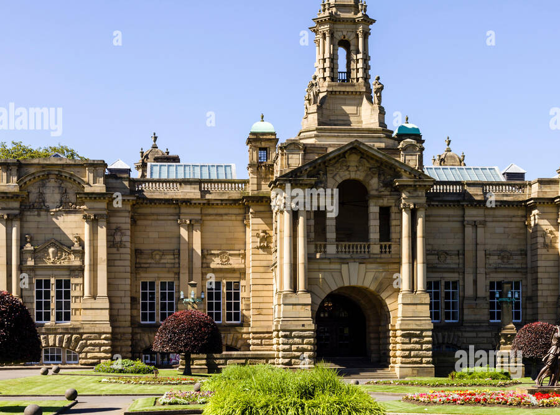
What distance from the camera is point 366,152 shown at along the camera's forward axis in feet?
170

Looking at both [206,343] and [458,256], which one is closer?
[206,343]

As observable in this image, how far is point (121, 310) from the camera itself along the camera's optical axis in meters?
54.9

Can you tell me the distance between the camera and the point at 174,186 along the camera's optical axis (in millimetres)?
57112

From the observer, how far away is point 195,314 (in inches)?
1910

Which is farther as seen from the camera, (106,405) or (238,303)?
(238,303)

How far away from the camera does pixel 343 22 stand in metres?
56.8

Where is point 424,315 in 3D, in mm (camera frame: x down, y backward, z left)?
(5964, -51087, -7936)

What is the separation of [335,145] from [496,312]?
14.5 m

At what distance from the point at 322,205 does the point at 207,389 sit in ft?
64.0

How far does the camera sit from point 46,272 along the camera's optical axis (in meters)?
54.2

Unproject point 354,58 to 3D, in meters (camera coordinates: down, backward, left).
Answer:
(-9.03, -56.75, -4.52)

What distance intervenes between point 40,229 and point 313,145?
16.5 metres

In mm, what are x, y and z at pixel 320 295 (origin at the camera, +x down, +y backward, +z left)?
(4884, -51422, -2218)

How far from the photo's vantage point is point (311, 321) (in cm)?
5031

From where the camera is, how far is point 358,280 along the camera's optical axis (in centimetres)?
5176

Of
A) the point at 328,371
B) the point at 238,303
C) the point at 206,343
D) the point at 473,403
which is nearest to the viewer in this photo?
the point at 328,371

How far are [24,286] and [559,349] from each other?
31.4 m

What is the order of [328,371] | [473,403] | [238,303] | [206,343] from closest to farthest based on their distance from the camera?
[328,371] → [473,403] → [206,343] → [238,303]

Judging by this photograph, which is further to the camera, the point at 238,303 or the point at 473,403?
the point at 238,303

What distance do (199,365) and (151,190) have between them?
12.0 metres

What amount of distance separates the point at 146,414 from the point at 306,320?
20.5m

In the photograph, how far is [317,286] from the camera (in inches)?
2024
